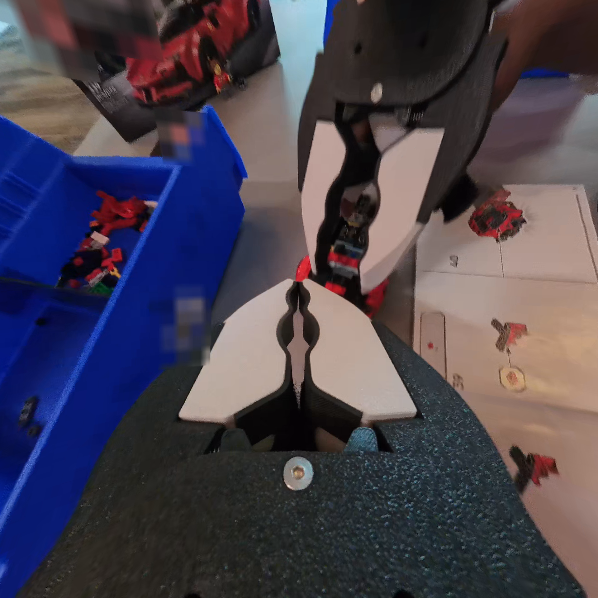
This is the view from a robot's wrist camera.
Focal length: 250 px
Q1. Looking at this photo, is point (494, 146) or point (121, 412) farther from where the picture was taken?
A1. point (494, 146)

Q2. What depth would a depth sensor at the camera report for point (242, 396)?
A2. 0.069 m

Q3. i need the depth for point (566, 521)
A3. 0.135 m

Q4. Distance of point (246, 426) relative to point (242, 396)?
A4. 0.008 m

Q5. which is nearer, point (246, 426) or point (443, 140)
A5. point (246, 426)

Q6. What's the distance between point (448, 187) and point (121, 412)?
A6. 0.206 m

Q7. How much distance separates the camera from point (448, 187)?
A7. 0.116 m

